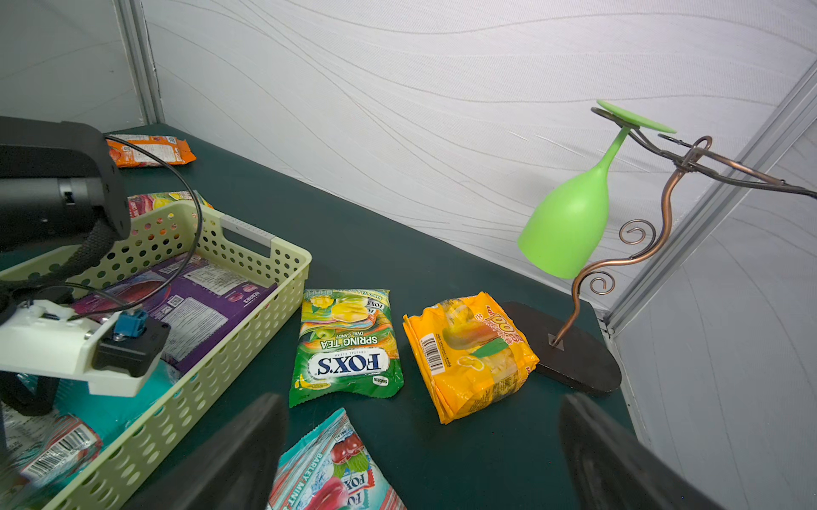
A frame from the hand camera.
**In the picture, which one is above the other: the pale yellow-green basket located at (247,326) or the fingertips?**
The pale yellow-green basket located at (247,326) appears above the fingertips in the picture.

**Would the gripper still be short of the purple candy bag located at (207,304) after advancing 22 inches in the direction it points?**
no

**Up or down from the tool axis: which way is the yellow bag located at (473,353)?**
In the gripper's own frame, pointing straight at the yellow bag located at (473,353) requires the gripper to move down.

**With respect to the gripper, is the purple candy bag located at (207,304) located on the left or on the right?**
Left, no doubt.

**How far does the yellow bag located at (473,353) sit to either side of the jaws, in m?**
That's 0.072 metres right.

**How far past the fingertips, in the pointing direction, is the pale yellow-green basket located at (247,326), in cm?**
17.9 centimetres along the approach axis.

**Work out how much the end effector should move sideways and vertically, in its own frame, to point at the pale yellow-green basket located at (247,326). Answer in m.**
The gripper should go 0.187 metres left and 0.121 metres down.

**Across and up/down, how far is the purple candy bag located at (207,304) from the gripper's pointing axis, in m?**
The sideways and vertical offset from the gripper's axis to the purple candy bag located at (207,304) is 0.268 metres left and 0.131 metres down.

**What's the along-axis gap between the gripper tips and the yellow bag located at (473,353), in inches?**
8.8 inches along the approach axis.

